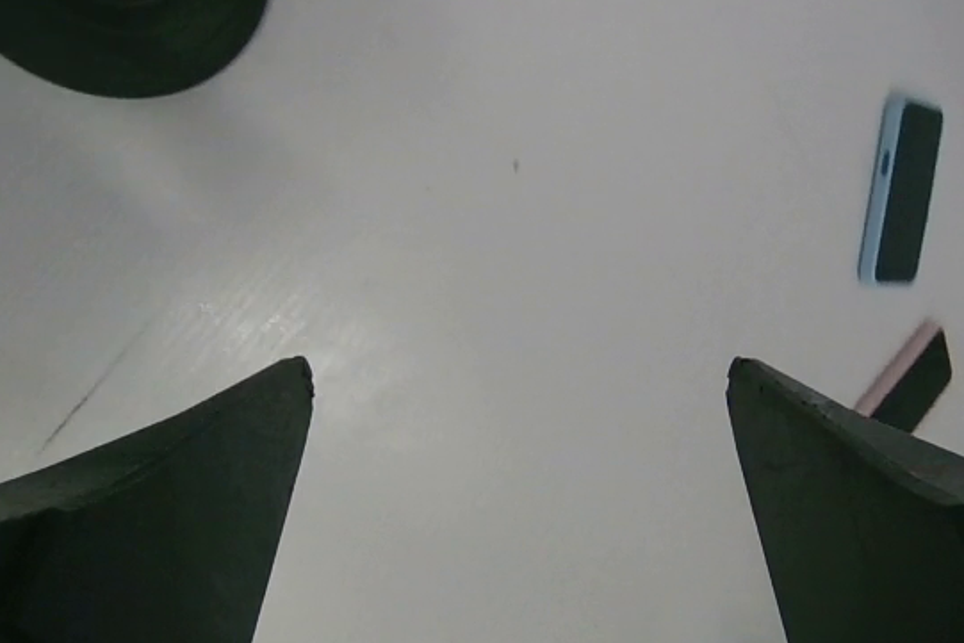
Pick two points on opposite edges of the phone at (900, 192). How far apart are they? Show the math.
Actual size ~ 14.4 cm
Opposite edges: (885, 284), (916, 102)
Apparent size = sqrt((916 - 885)**2 + (284 - 102)**2) = 185 px
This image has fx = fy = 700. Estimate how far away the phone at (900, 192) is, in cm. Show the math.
Distance = focal length * actual size / apparent size = 700 * 14.4 / 185 = 54.5 cm
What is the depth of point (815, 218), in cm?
50.9
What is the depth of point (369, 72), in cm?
31.1
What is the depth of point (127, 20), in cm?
25.0
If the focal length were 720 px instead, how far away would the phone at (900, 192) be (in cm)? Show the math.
Distance = focal length * actual size / apparent size = 720 * 14.4 / 185 = 56.0 cm
